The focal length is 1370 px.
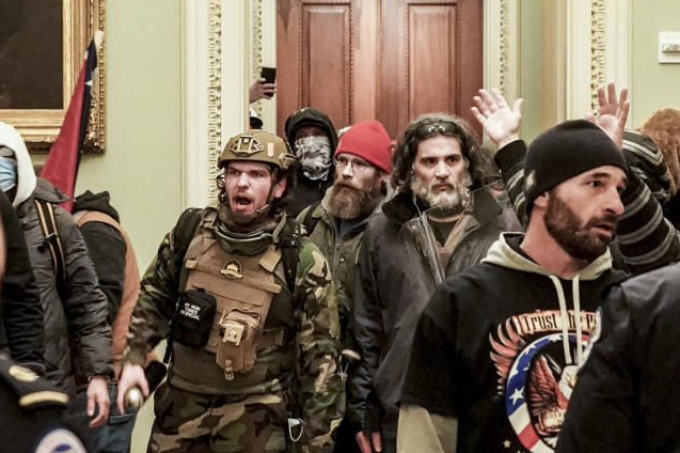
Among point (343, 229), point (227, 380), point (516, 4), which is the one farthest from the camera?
point (516, 4)

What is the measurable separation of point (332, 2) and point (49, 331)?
651cm

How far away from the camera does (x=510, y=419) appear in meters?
2.70

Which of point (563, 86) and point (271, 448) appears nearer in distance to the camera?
point (271, 448)

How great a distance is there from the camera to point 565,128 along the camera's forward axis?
288 cm

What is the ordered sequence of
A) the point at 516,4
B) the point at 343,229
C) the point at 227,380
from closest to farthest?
the point at 227,380, the point at 343,229, the point at 516,4

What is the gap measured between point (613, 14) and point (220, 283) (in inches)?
94.5

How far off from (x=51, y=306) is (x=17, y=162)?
1.51ft

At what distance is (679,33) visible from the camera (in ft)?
19.0

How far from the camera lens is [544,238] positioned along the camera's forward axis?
9.32 ft

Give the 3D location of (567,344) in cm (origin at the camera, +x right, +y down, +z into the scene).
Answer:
(45, 24, 274)

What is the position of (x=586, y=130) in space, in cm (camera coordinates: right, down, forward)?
(52, -20, 287)

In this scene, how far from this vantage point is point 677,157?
4.00 m

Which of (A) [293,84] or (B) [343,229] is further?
(A) [293,84]

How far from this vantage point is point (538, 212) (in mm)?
2861

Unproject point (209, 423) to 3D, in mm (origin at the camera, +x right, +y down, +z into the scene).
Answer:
(-402, 608, 4314)

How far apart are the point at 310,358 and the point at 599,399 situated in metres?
2.35

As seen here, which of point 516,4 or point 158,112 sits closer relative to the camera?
point 158,112

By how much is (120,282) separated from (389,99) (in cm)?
580

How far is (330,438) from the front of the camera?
4291 mm

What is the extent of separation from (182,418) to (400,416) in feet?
5.56

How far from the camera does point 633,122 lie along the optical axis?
5.90 metres

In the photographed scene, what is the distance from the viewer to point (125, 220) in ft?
19.6
